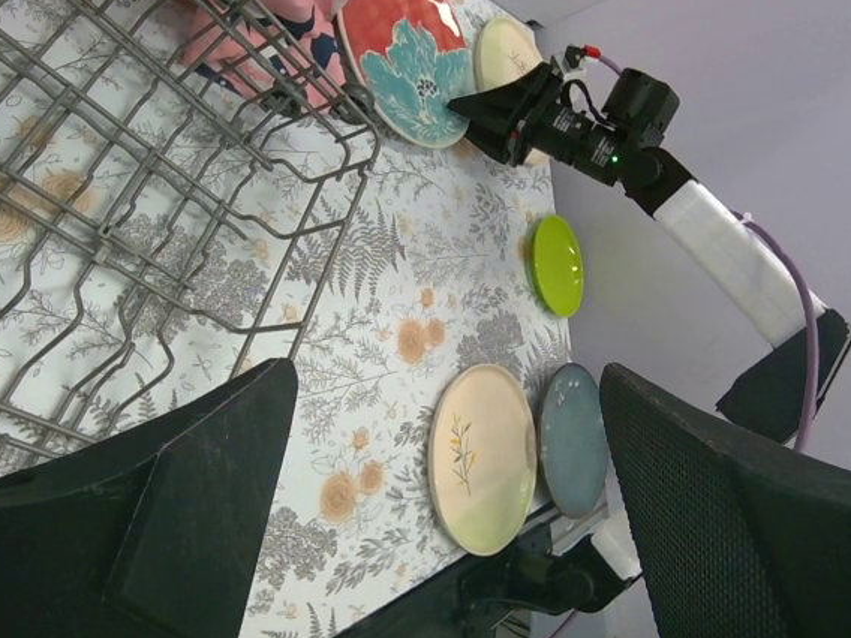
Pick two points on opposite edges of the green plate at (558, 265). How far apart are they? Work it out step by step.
Actual size ≈ 15.0 cm
Edge pixels: (547, 216), (562, 318)
Size in the image = √((562 - 547)² + (318 - 216)²) = 103 px
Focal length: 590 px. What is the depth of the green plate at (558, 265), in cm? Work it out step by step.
Distance = focal length · actual size / size in the image = 590 · 15.0 / 103 = 85.9 cm
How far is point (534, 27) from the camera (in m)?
0.971
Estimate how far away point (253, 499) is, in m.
0.120
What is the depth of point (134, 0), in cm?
40.5
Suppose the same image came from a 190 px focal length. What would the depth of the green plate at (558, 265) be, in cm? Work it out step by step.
Distance = focal length · actual size / size in the image = 190 · 15.0 / 103 = 27.7 cm
